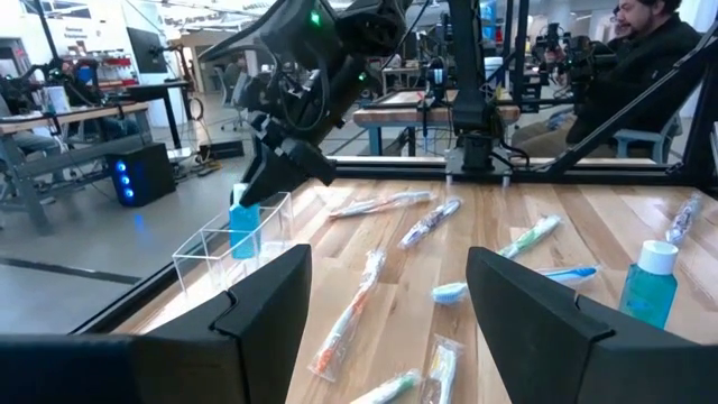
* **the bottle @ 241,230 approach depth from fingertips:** 28.0 cm
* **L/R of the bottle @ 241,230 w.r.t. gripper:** Left
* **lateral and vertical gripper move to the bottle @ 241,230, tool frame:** Left: 14.7 cm, down: 11.2 cm
